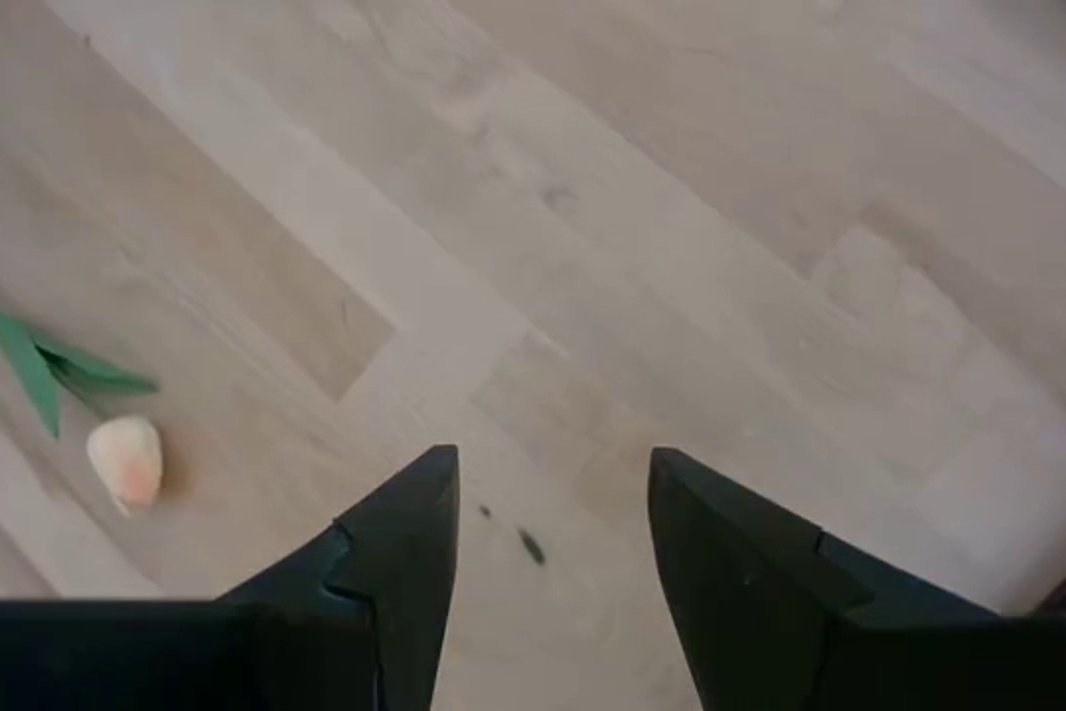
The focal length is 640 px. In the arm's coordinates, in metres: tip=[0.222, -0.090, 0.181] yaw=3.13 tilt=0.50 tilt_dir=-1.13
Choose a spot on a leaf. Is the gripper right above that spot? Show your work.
Leaf: at (10, 332)
Going straight down, the gripper lands at: (617, 435)
Offset right in the image: about -0.328 m
Offset up in the image: about 0.051 m
Image right, in the arm's axes = (cos(yaw), sin(yaw)) = (cos(3.13), sin(3.13)) = (-1.000, 0.012)
Image up, in the arm's axes = (-sin(yaw), cos(yaw)) = (-0.012, -1.000)
Move = offset right * image right + offset up * image up = -0.328 * (-1.000, 0.012) + 0.051 * (-0.012, -1.000) = (0.327, -0.055) m
Target = tip + move = (0.222, -0.090) + (0.327, -0.055) = (0.549, -0.145) m
Length of the move = sqrt(0.327^2 + (-0.055)^2) = 0.332 m
Lined up (within 0.02 m)? 0.332 >= 0.02, so no
